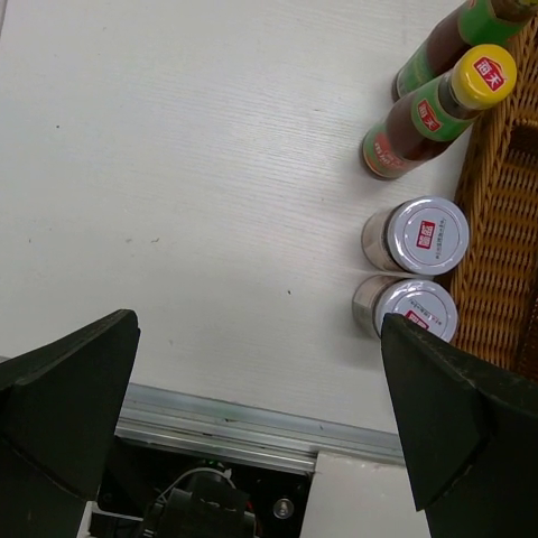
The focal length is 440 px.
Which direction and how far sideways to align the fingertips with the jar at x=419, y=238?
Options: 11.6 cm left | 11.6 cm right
11.6 cm right
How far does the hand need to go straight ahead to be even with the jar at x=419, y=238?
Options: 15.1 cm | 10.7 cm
15.1 cm
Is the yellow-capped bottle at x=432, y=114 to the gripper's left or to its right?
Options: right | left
right
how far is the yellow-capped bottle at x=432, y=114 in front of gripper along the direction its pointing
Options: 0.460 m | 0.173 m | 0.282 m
0.173 m
